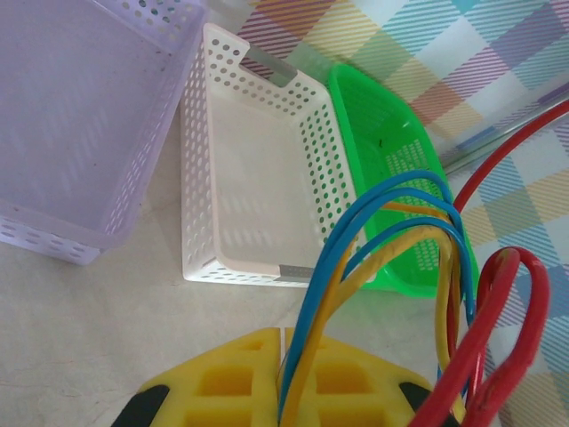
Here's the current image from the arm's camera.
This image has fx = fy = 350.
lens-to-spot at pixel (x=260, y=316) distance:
378 mm
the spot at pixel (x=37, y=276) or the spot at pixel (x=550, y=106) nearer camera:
the spot at pixel (x=37, y=276)
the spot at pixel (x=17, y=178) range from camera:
283 mm
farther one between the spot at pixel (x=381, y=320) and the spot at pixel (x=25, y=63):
the spot at pixel (x=381, y=320)
